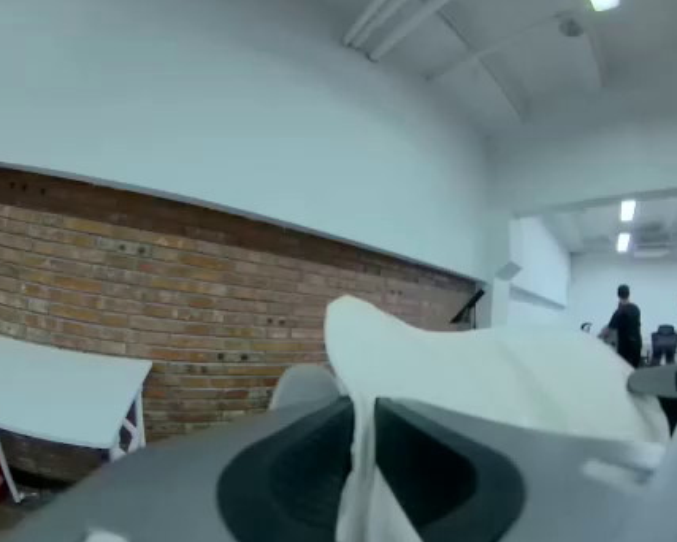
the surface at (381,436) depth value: 97 mm.
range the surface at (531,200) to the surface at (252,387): 2617 mm.
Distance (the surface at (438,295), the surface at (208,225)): 1631 mm.
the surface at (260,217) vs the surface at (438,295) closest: The surface at (260,217).
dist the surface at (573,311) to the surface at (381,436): 6722 mm.
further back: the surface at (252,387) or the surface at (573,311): The surface at (573,311).
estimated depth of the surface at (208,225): 982 mm.
